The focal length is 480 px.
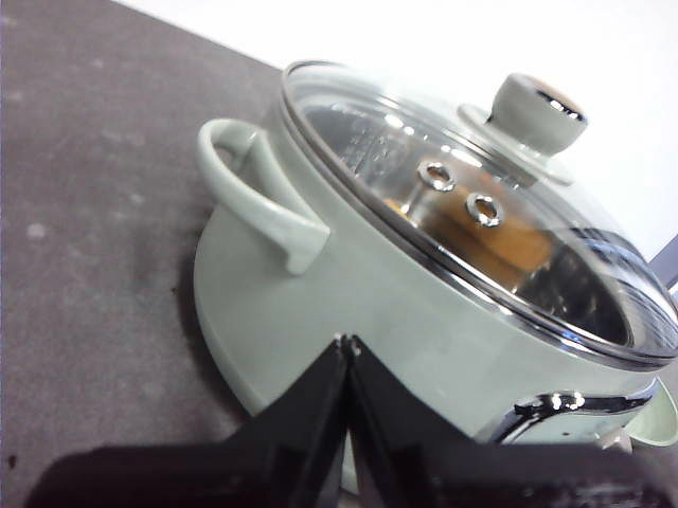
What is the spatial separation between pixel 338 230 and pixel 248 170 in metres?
0.061

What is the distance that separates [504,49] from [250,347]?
82.6 centimetres

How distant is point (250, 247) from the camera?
0.209 metres

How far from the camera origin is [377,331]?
17.9cm

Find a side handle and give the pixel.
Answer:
(260,195)

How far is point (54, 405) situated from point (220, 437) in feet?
0.238

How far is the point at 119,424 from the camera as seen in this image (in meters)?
0.212

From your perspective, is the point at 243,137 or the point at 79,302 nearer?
the point at 243,137

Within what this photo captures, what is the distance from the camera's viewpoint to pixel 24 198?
0.935 ft

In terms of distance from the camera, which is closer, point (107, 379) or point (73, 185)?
point (107, 379)

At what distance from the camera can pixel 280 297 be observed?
0.650 feet

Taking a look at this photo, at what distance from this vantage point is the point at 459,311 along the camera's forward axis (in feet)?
0.545

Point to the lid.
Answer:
(477, 212)

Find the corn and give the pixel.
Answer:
[498,238]

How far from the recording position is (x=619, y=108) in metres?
1.004

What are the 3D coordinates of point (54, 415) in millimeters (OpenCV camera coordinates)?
(-122, 67, 202)

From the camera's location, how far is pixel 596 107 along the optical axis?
987 mm

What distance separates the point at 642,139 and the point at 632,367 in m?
1.081

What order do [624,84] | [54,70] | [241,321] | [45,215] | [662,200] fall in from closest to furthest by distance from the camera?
1. [241,321]
2. [45,215]
3. [54,70]
4. [624,84]
5. [662,200]

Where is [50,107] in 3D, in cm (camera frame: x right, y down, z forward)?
(-22.7, -11.3, 37.0)
